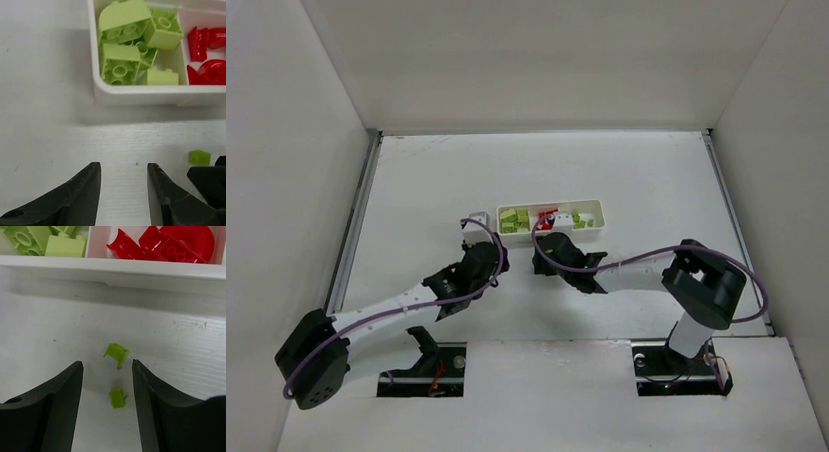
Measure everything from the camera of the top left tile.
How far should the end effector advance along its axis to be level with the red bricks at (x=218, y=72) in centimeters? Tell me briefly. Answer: 14.3 cm more.
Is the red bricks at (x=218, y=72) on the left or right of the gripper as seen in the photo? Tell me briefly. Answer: The red bricks at (x=218, y=72)? right.
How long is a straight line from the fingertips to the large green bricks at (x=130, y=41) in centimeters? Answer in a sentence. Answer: Distance is 14.3 cm.
